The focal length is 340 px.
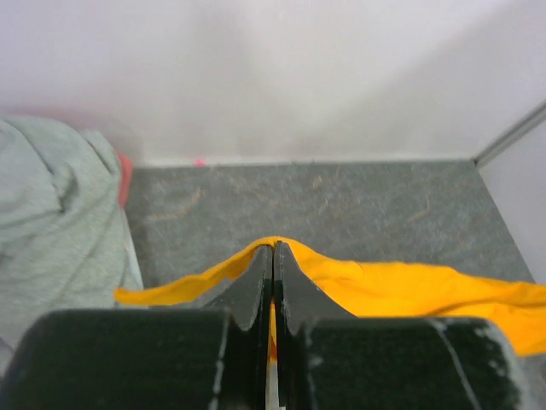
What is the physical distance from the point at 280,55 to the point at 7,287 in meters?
0.513

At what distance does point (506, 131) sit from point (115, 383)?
1052 mm

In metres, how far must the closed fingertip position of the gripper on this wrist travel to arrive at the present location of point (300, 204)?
0.591

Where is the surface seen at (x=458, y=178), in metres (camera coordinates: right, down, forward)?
(0.485, -0.076, 0.891)

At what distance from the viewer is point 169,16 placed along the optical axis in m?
0.437

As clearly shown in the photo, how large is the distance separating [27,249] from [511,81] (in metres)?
0.911

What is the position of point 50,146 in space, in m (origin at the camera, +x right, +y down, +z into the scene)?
(-0.313, -0.083, 0.456)

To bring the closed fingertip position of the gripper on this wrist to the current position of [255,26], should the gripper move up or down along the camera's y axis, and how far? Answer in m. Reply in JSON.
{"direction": "up", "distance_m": 0.275}

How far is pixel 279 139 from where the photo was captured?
2.358 feet

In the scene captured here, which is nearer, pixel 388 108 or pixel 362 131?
pixel 388 108

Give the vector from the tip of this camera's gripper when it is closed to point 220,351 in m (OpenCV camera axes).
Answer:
(-0.004, -0.004, -0.116)

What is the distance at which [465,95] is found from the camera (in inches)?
27.51

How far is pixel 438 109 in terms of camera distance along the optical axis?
0.727 metres

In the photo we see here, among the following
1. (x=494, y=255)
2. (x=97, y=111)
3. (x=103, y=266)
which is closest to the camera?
(x=103, y=266)

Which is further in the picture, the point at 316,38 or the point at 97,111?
the point at 97,111

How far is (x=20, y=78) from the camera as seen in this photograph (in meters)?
0.474

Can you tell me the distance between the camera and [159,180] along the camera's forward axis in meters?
0.683

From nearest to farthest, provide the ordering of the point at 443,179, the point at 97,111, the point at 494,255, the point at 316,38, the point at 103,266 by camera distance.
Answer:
the point at 103,266 < the point at 316,38 < the point at 97,111 < the point at 494,255 < the point at 443,179

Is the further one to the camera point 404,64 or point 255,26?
point 404,64

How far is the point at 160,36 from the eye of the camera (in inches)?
18.06

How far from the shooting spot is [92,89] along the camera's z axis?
0.513 metres

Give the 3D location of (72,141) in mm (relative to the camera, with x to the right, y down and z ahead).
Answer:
(-281, -90, 455)

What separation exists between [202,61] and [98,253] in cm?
32.0

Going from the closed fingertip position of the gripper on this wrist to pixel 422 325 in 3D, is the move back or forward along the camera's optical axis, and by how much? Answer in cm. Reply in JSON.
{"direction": "back", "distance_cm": 11.7}

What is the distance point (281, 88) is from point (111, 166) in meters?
0.309

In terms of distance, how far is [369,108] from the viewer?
2.244 feet

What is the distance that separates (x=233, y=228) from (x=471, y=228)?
587 mm
